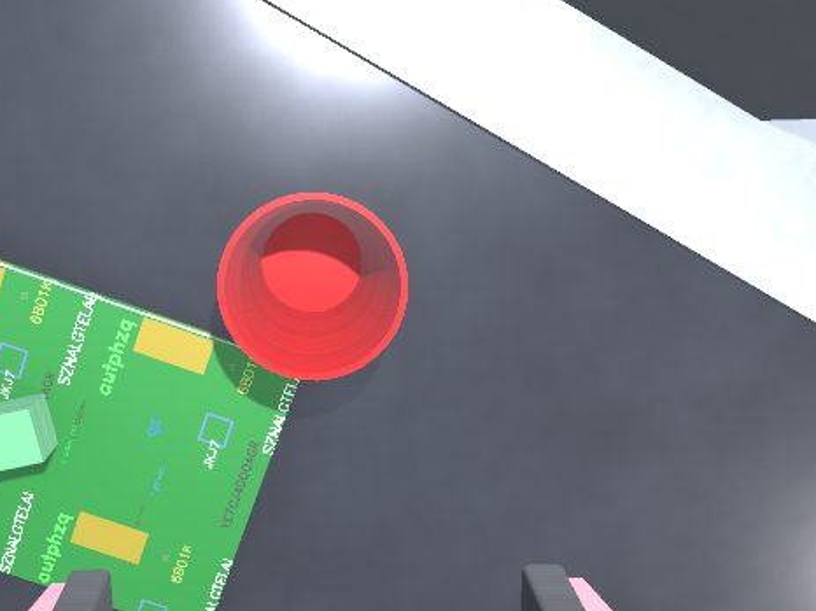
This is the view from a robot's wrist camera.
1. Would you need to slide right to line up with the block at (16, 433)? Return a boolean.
False
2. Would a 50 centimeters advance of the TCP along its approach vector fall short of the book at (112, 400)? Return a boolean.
False
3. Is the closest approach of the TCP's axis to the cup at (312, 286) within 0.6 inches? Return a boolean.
False
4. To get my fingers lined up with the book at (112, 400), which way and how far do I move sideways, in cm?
I'd say 10.6 centimeters left.
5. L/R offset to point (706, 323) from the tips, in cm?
21.3 centimeters right or so.
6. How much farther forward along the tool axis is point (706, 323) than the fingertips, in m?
Around 0.358 meters to go.
